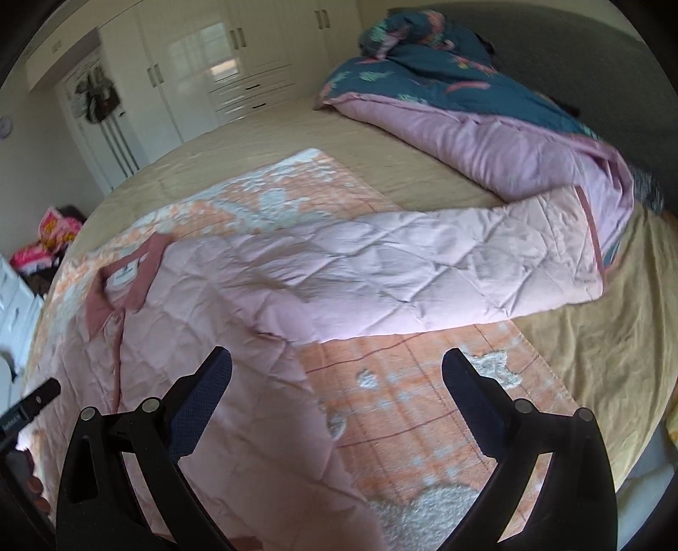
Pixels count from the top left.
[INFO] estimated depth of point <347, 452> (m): 0.174
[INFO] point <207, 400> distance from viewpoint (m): 0.081
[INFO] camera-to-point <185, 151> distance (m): 1.027
